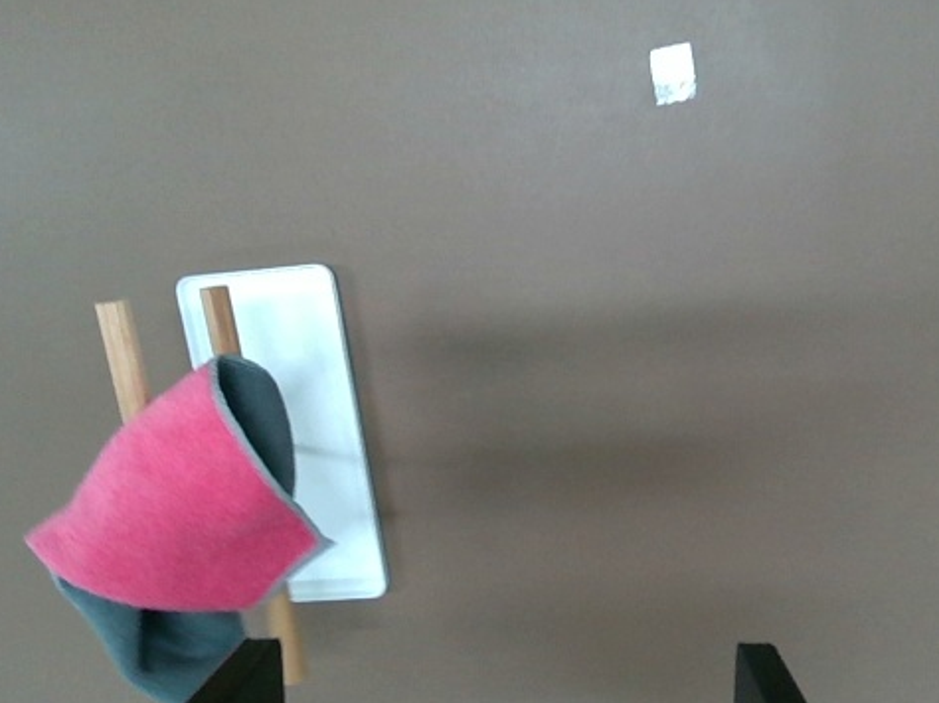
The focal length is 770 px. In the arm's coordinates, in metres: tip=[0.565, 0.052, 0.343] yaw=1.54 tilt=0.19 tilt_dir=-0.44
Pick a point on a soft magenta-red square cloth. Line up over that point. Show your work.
Soft magenta-red square cloth: pixel (176, 516)
Going straight down, the gripper lands at: (585, 325)
Gap right in the picture ~ -0.195 m
Gap up in the picture ~ -0.062 m
Picture right, in the arm's axes = (cos(yaw), sin(yaw)) = (cos(1.54), sin(1.54)) = (0.031, 1.000)
Picture up, in the arm's axes = (-sin(yaw), cos(yaw)) = (-1.000, 0.031)
Move = gap right * picture right + gap up * picture up = -0.195 * (0.031, 1.000) + (-0.062) * (-1.000, 0.031) = (0.056, -0.197) m
Goal = tip + move = (0.565, 0.052) + (0.056, -0.197) = (0.621, -0.145) m
Distance to move = sqrt(0.056**2 + (-0.197)**2) = 0.205 m
Lined up before the move (within 0.02 m)? 0.205 >= 0.02, so no
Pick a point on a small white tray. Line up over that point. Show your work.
Small white tray: pixel (311, 403)
Going straight down, the gripper lands at: (585, 325)
Gap right in the picture ~ -0.184 m
Gap up in the picture ~ -0.052 m
Picture right, in the arm's axes = (cos(yaw), sin(yaw)) = (cos(1.54), sin(1.54)) = (0.031, 1.000)
Picture up, in the arm's axes = (-sin(yaw), cos(yaw)) = (-1.000, 0.031)
Move = gap right * picture right + gap up * picture up = -0.184 * (0.031, 1.000) + (-0.052) * (-1.000, 0.031) = (0.046, -0.186) m
Goal = tip + move = (0.565, 0.052) + (0.046, -0.186) = (0.611, -0.134) m
Distance to move = sqrt(0.046**2 + (-0.186)**2) = 0.192 m
Lined up before the move (within 0.02 m)? 0.192 >= 0.02, so no
